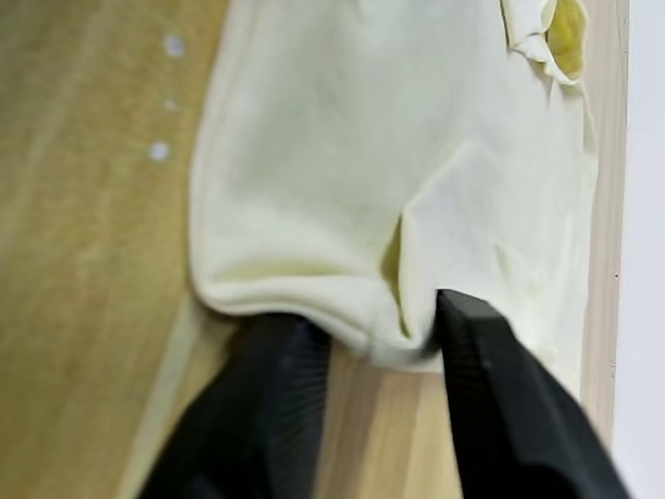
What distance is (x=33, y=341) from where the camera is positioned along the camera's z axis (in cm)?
6.9

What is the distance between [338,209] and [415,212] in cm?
3.3

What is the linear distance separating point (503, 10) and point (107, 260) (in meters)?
0.220

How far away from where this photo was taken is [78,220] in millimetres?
75

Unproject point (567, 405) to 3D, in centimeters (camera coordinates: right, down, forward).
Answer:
(4.1, 2.7, 6.1)

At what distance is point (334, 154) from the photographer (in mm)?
92

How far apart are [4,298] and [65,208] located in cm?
1.9

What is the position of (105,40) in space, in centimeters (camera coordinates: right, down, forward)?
(-4.6, -4.2, 8.0)

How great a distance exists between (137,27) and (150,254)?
4.8cm

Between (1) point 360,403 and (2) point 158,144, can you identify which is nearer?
(2) point 158,144

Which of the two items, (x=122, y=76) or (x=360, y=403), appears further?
(x=360, y=403)

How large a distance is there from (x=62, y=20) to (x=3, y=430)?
0.077 m

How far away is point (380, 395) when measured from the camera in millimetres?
121

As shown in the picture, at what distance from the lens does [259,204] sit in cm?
8.0

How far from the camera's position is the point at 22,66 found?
0.075 metres

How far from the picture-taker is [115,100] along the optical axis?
80mm

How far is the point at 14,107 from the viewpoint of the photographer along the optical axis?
0.245ft

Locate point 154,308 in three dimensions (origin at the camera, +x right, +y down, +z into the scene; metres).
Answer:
(-0.035, 0.012, 0.075)

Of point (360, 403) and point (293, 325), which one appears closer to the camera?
point (293, 325)

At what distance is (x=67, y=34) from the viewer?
76 mm
